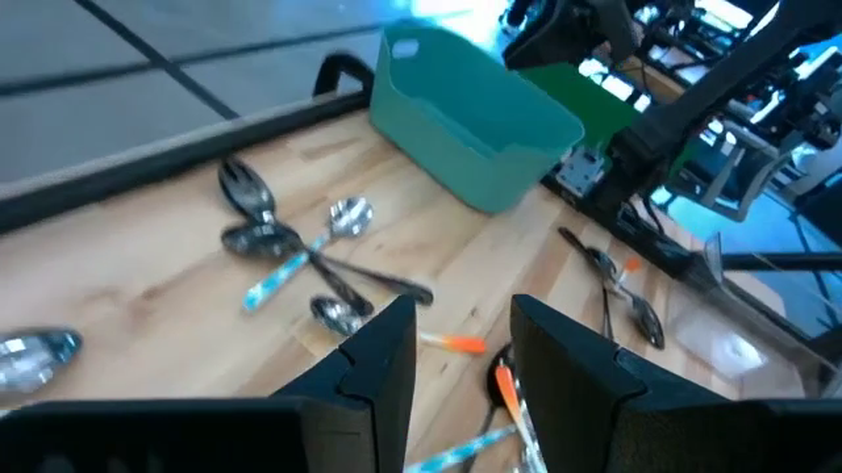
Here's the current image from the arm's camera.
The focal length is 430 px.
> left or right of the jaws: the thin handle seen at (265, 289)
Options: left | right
left
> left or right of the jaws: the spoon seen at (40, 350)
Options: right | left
left
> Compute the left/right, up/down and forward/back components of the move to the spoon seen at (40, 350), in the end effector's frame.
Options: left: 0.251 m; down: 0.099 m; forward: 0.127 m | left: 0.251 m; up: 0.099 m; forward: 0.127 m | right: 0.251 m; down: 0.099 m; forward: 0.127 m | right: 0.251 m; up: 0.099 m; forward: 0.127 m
left: 0.251 m; down: 0.099 m; forward: 0.127 m
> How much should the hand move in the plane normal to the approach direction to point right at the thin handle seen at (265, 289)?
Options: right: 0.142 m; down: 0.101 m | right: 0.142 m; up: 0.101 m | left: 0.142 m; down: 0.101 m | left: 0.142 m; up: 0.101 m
left: 0.142 m; down: 0.101 m
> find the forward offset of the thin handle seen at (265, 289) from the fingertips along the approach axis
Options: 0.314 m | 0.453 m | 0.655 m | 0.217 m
0.217 m
